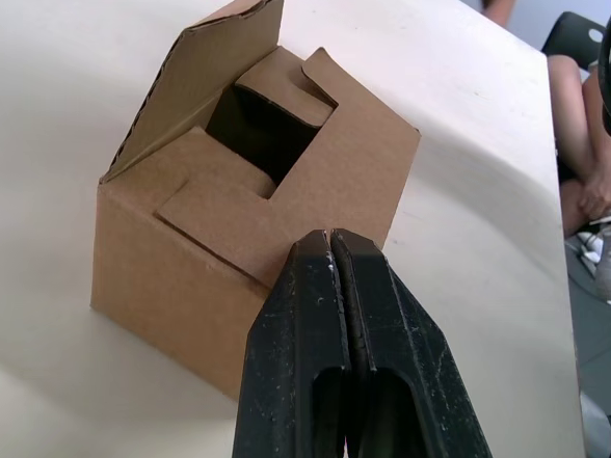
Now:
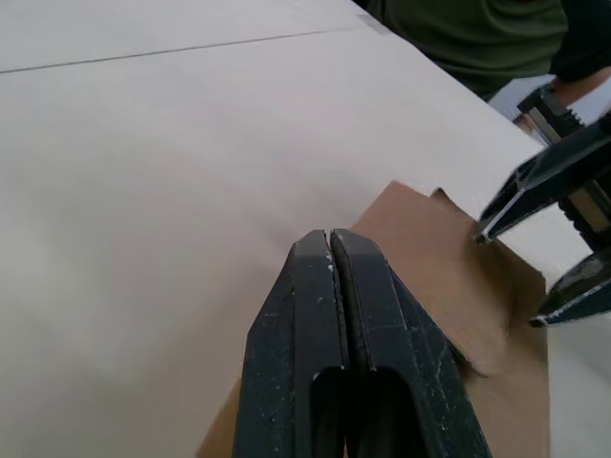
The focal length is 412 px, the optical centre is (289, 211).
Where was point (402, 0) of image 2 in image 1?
out of view
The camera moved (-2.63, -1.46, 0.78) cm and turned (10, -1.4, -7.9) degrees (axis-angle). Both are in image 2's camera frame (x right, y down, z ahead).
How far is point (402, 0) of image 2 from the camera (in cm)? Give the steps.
Same point in image 1: out of view, so can't triangulate
Depth ~ 87.2 cm
